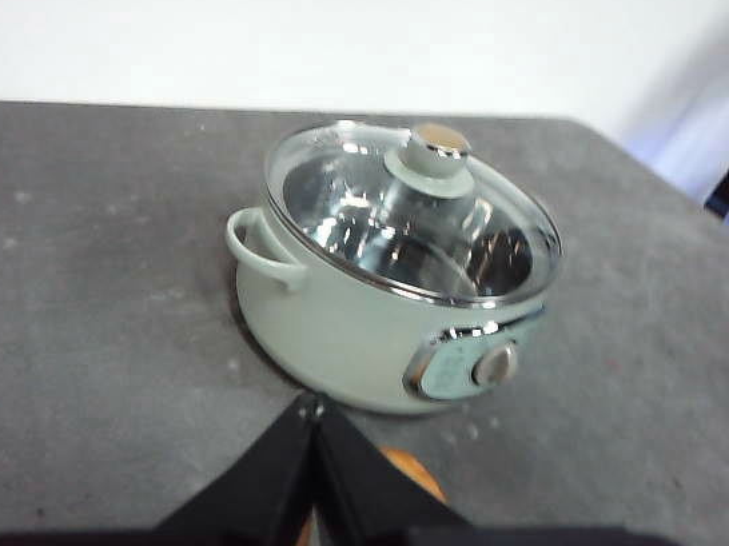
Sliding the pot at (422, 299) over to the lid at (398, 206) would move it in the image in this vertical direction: up.
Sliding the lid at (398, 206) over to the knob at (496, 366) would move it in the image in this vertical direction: down.
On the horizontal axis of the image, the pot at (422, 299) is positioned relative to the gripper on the right.
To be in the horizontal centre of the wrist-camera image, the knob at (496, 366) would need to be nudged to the left.
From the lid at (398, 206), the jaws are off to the left as seen in the photo.
